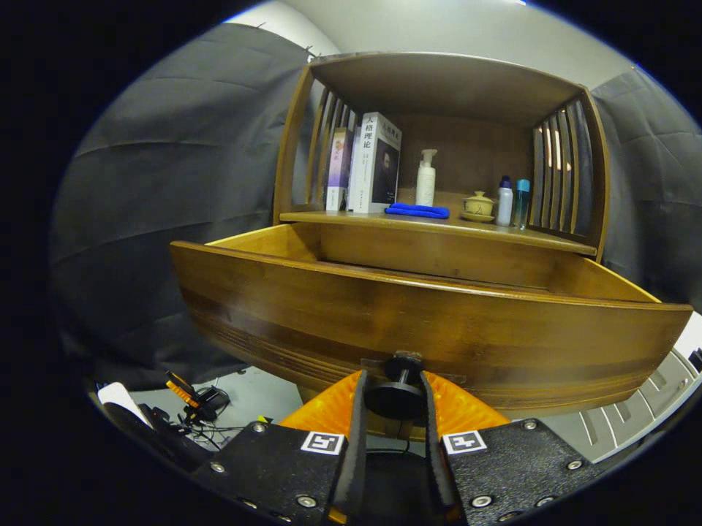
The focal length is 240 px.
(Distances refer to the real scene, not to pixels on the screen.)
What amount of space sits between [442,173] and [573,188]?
1.160 ft

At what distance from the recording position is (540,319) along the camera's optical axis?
98mm

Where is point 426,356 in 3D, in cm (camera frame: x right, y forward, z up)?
(4.3, 12.6, -6.3)

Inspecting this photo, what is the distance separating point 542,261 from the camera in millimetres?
322

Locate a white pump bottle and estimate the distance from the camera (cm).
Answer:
(425,179), 49.4 cm

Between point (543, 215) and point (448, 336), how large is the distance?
0.514 m

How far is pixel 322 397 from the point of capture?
0.328 feet

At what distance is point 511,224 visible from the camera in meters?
0.452

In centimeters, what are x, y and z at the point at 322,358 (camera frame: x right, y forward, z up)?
(-2.2, 15.5, -7.6)

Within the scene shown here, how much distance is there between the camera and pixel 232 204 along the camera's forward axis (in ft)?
2.763

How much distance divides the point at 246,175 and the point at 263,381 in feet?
3.030

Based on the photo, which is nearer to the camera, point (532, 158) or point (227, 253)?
point (227, 253)

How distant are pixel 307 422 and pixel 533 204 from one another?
666mm

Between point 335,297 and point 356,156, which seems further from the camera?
point 356,156

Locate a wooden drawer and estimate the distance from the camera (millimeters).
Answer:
[429, 321], 119 millimeters

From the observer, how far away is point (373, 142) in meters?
0.416

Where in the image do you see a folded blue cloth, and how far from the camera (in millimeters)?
(418,211), 469 millimeters

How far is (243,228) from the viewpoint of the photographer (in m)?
0.902

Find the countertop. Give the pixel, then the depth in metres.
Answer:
(546, 237), 0.269 metres

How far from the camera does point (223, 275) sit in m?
0.167

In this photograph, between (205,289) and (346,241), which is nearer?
(205,289)

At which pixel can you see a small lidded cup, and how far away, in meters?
[479, 205], 0.449 meters
